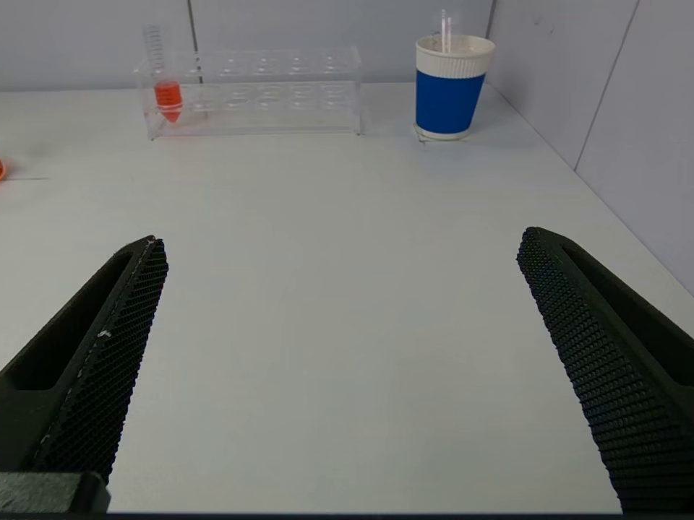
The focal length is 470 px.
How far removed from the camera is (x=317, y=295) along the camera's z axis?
318 mm

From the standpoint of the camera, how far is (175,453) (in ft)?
0.731

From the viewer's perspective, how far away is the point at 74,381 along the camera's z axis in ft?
0.245

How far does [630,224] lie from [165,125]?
0.465 meters

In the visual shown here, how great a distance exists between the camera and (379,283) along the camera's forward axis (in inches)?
12.99

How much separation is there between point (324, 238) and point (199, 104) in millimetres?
297

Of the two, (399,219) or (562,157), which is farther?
(562,157)

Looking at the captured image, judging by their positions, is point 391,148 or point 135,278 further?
point 391,148

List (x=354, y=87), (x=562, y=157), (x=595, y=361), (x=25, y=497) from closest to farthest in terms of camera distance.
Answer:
1. (x=25, y=497)
2. (x=595, y=361)
3. (x=562, y=157)
4. (x=354, y=87)

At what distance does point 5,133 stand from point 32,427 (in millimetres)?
599

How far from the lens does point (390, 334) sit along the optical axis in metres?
0.293

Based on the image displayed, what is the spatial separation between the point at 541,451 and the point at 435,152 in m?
0.328

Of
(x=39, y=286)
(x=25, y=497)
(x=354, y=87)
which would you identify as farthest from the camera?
(x=354, y=87)

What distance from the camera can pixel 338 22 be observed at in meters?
0.630

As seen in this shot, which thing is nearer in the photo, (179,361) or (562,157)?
(179,361)

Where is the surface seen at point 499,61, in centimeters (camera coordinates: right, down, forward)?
(19.7, -25.8, 63.2)

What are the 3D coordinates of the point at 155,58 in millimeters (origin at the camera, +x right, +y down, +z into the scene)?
(-238, -251, 567)

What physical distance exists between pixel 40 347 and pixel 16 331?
0.253 metres

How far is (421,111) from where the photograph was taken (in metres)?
0.508

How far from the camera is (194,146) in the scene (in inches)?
19.43

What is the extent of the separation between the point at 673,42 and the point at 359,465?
35.7 cm

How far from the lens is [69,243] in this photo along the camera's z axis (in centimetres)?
35.5

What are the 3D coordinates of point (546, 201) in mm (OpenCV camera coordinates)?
(172, -50, 425)
